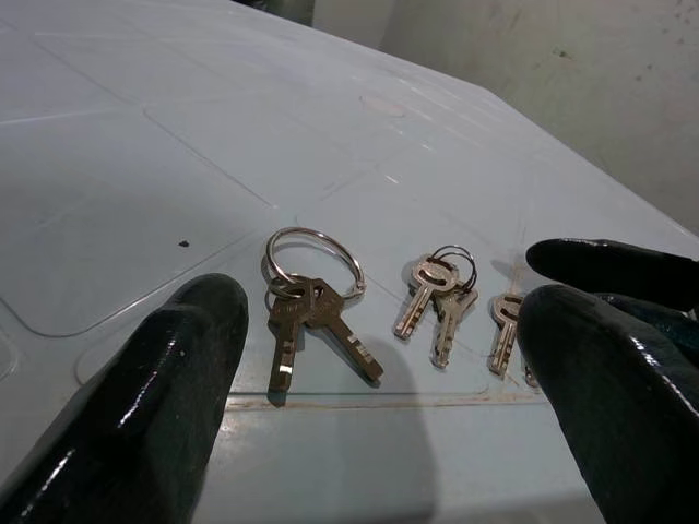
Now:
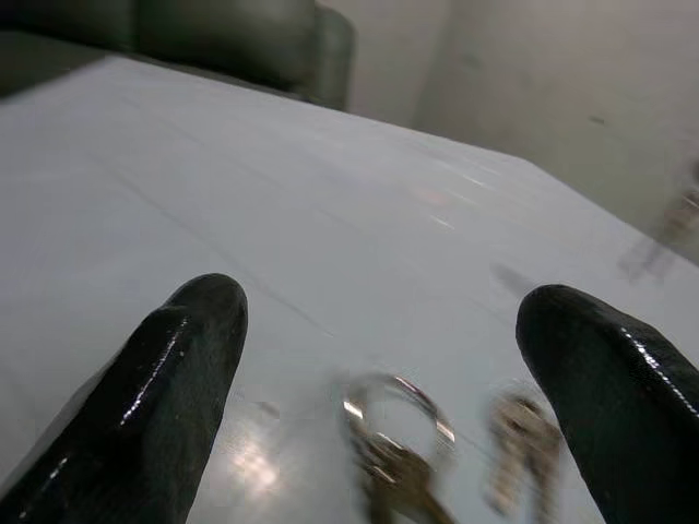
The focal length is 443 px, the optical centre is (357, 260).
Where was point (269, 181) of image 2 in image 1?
[212, 69]
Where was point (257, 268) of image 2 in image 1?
[187, 133]
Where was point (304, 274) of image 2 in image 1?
[236, 145]
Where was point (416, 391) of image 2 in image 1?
[334, 243]
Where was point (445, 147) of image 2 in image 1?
[407, 69]
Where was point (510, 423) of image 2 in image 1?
[422, 274]
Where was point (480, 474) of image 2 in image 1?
[384, 307]
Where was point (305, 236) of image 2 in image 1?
[243, 117]
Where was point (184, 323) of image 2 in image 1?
on the gripper
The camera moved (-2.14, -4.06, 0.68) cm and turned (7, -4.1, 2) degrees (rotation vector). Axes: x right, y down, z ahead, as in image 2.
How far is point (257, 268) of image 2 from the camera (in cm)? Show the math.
In image 1: (187, 133)
Lens distortion: small
With the camera's turn undone = (187, 133) rotated by (-7, 4.1, -2) degrees = (223, 197)
Shift in y = 197 − 268 = -71 px
Pixels from centre = 197 − 260 = -63 px
Depth = (focal length × move down − pixels from centre × move ahead) / shift = (443 × (-4.06) − (-63) × 0.68) / (-71) = (-1798.58 − (-42.84)) / (-71) = -1755.74 / (-71) = 24.7 cm
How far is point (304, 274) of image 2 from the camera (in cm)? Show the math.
In image 1: (236, 145)
Lens distortion: small
With the camera's turn undone = (236, 145) rotated by (-7, 4.1, -2) degrees = (269, 206)
Shift in y = 206 − 274 = -68 px
Pixels from centre = 206 − 260 = -54 px
Depth = (focal length × move down − pixels from centre × move ahead) / shift = (443 × (-4.06) − (-54) × 0.68) / (-68) = (-1798.58 − (-36.72)) / (-68) = -1761.86 / (-68) = 25.9 cm
